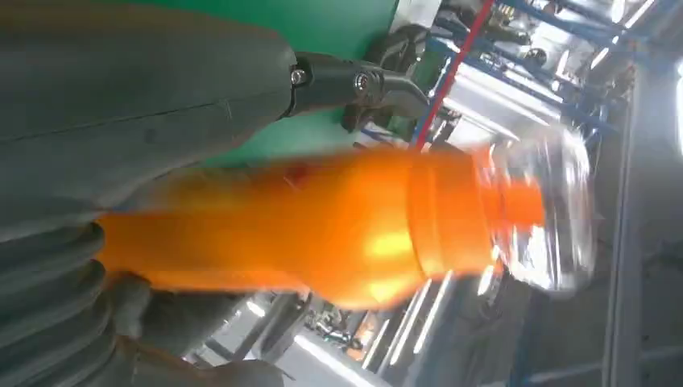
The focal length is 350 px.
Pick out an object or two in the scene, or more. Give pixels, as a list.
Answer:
- bottle (338, 234)

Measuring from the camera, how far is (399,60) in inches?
37.97
